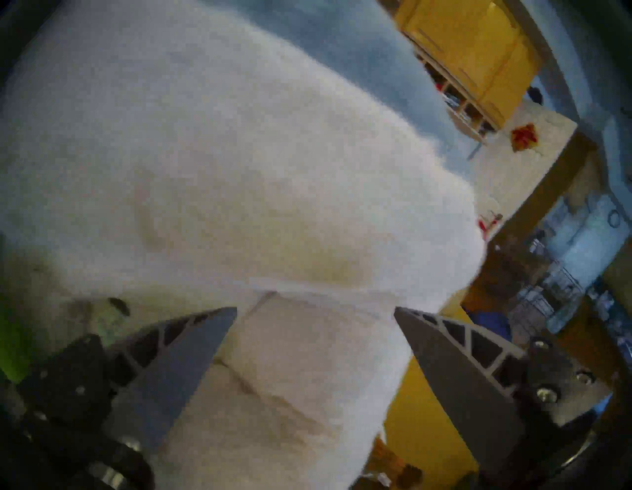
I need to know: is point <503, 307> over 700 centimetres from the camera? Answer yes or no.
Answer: no
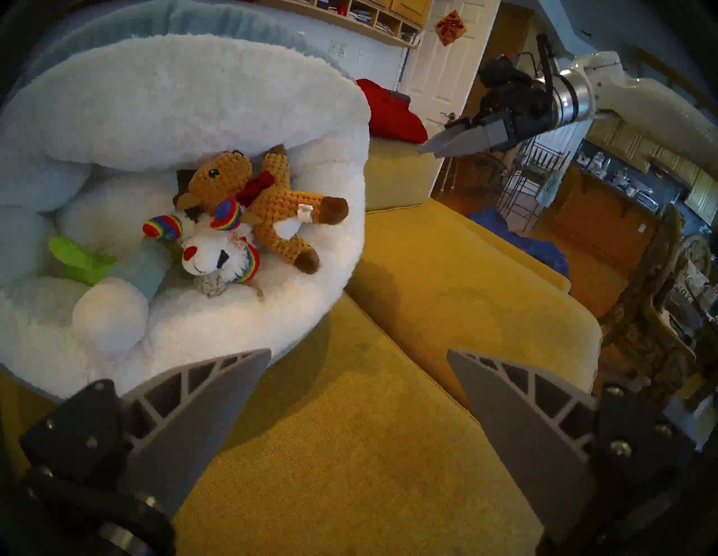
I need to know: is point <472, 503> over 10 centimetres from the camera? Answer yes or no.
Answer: yes
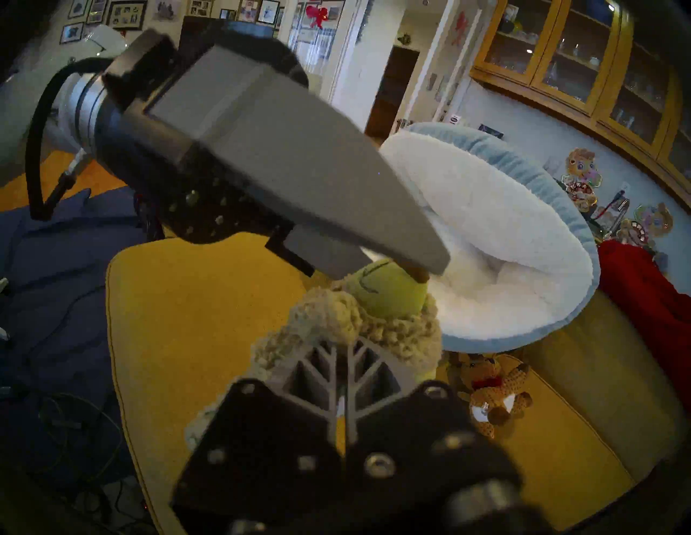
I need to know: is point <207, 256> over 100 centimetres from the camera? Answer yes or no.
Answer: no
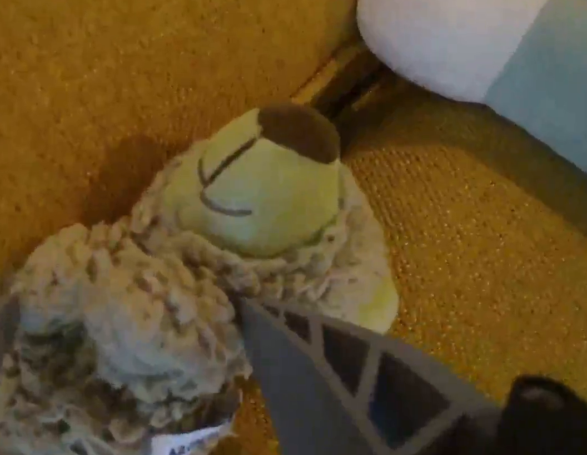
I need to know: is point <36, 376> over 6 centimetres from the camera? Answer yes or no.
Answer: yes
